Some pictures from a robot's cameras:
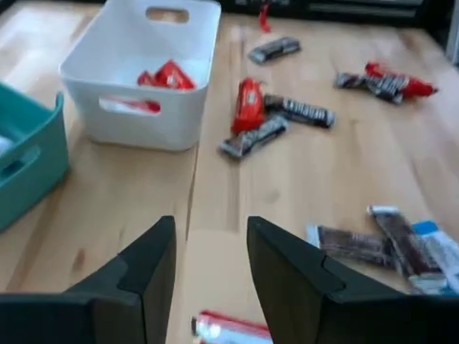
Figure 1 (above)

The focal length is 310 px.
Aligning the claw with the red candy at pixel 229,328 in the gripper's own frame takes 21 millimeters right and 116 millimeters down.
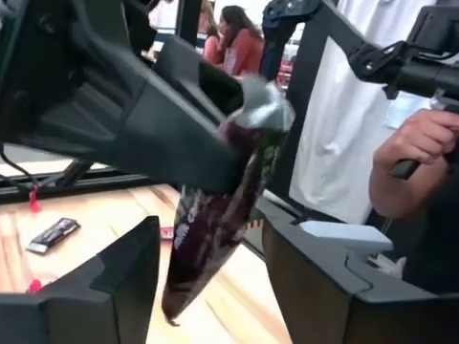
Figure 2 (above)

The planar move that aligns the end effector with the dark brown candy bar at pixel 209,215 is 3 millimeters left and 16 millimeters up.
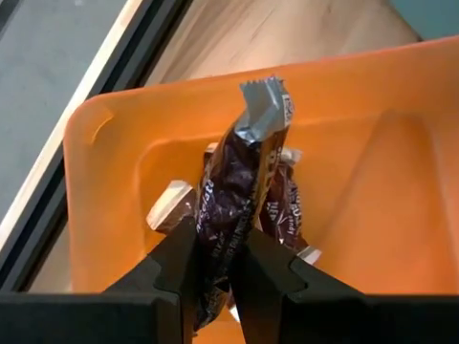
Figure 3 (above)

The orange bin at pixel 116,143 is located 83 millimeters from the end effector's fingertips.
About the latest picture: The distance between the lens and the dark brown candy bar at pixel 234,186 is 77 millimeters.
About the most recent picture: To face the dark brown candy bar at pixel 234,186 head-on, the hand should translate 3 millimeters right and 26 millimeters up.
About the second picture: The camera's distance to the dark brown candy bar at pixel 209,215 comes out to 86 millimeters.
